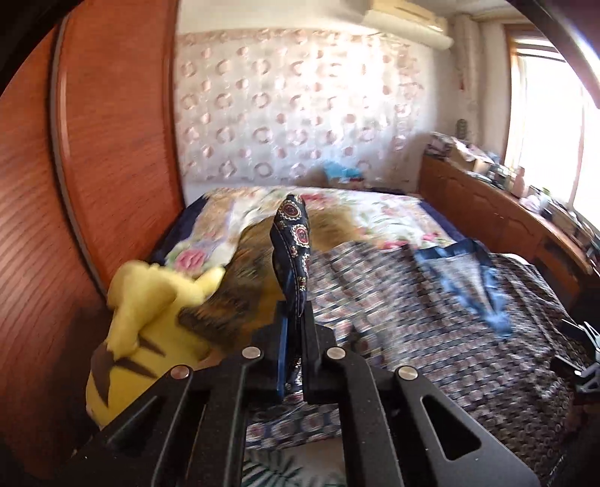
- How much distance separates the camera from the spot at pixel 368,163 (mm)? Roughly is fine. Leave out the unit.
= 1939
- Is the spot at pixel 175,306 nearer to the point the photo was taken from than the spot at pixel 437,295? Return a boolean.
= False
- What margin of depth does the spot at pixel 164,357 have over the spot at pixel 414,362 (mm)? Roughly is fine. Leave out the unit.
= 107
- How far apart, point to point, are the spot at pixel 175,306 and the spot at pixel 339,446 (mm)? Roughly is fine. Leave out the unit.
= 373
- What's the depth to the spot at pixel 317,411 (mm)? Roughly is fine. Leave out the unit.
= 175
